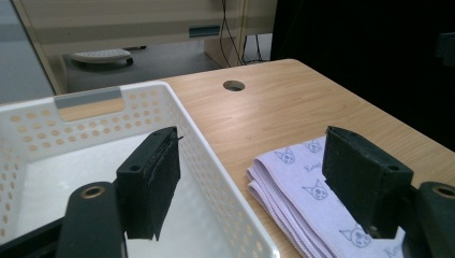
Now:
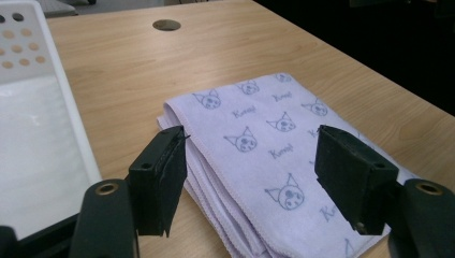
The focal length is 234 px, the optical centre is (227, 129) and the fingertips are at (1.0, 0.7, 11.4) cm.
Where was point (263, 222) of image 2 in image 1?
[342, 254]
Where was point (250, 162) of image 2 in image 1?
[325, 208]
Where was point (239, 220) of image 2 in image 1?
[325, 252]
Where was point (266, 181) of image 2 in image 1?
[340, 223]
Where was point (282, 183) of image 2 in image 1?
[352, 226]
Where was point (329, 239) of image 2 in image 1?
out of view
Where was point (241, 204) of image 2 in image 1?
[325, 240]
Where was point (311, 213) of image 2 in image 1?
[378, 251]
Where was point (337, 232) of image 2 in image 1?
out of view
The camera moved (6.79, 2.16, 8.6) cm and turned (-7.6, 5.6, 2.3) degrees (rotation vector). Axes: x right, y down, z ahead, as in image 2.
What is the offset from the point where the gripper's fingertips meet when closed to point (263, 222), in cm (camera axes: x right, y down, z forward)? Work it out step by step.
Match in image 1: (342, 254)
Lens distortion: small
With the camera's turn undone = (342, 254) rotated by (7.6, -5.6, -2.3) degrees = (313, 209)
Shift in x = 313 - 263 = 50 px
Pixels from centre = 313 - 227 = 86 px
Depth = (focal length * move right - pixels from centre * move ahead) / shift = (234 * 6.79 - 86 * 8.6) / 50 = (1588.86 - 739.6) / 50 = 849.26 / 50 = 17.0 cm
Right of the camera = (x - centre x) * depth / focal length = (263 - 227) * 17.0 / 234 = 2.6 cm
Down from the camera = (y - centre y) * depth / focal length = (222 - 129) * 17.0 / 234 = 6.8 cm
From the fingertips = (right, down, depth) - fingertips = (2.6, 6.8, 17.0) - (1.0, 0.7, 11.4) = (1.6, 6.1, 5.6) cm
Between the fingers? no
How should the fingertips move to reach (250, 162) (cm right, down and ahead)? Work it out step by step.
Match in image 1: (325, 208)
Lens distortion: small
With the camera's turn undone = (325, 208) rotated by (7.6, -5.6, -2.3) degrees = (299, 169)
Shift in x = 299 - 250 = 49 px
Pixels from centre = 299 - 227 = 72 px
Depth = (focal length * move right - pixels from centre * move ahead) / shift = (234 * 6.79 - 72 * 8.6) / 49 = (1588.86 - 619.2) / 49 = 969.66 / 49 = 19.8 cm
Right of the camera = (x - centre x) * depth / focal length = (250 - 227) * 19.8 / 234 = 1.9 cm
Down from the camera = (y - centre y) * depth / focal length = (162 - 129) * 19.8 / 234 = 2.8 cm
From the fingertips = (right, down, depth) - fingertips = (1.9, 2.8, 19.8) - (1.0, 0.7, 11.4) = (0.9, 2.1, 8.4) cm
Between the fingers? no
